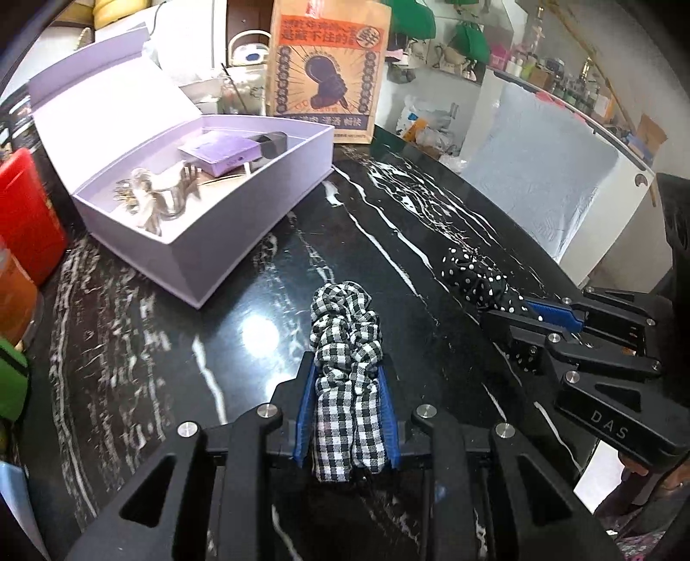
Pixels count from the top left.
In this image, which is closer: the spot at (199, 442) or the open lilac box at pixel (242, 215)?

Between the spot at (199, 442) and the open lilac box at pixel (242, 215), the one that comes first in depth is the spot at (199, 442).

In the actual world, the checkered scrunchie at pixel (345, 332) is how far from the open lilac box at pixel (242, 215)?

From the checkered scrunchie at pixel (345, 332) to the open lilac box at pixel (242, 215) it is 120 millimetres.

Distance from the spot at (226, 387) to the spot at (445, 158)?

Between the spot at (445, 158) and the spot at (226, 387), the distance is 1748 millimetres.

